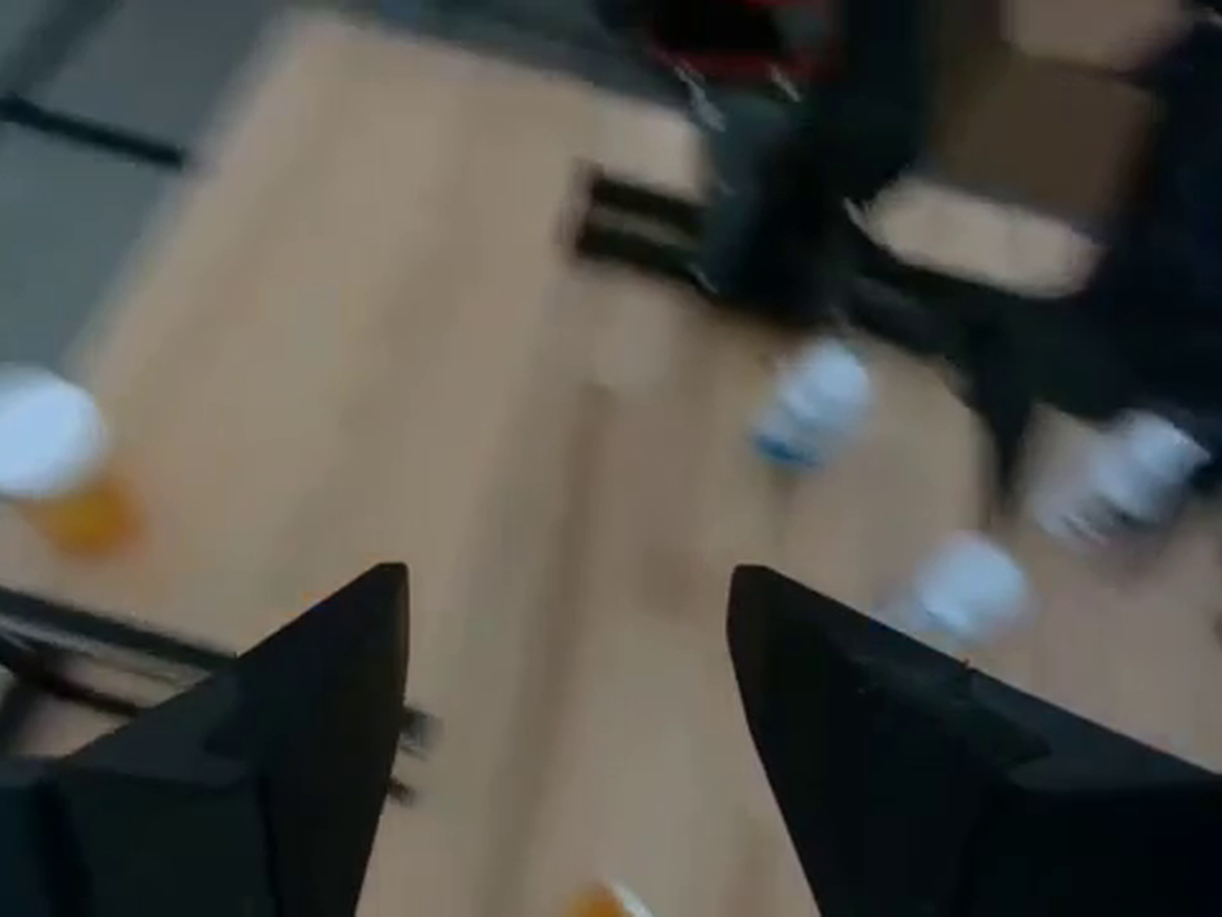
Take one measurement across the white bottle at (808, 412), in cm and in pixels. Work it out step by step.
Real size ≈ 8.9 cm
Endpoints: (766, 455), (859, 362)
Apparent size = √((859 − 766)² + (455 − 362)²) = 132 px
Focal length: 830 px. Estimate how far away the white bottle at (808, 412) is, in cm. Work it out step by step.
Distance = focal length × real size / apparent size = 830 × 8.9 / 132 = 56.0 cm
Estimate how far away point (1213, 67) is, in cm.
29.9
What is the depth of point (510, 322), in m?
0.410
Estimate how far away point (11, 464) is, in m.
0.273
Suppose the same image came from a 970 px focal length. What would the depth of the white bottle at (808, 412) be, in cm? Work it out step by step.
Distance = focal length × real size / apparent size = 970 × 8.9 / 132 = 65.4 cm
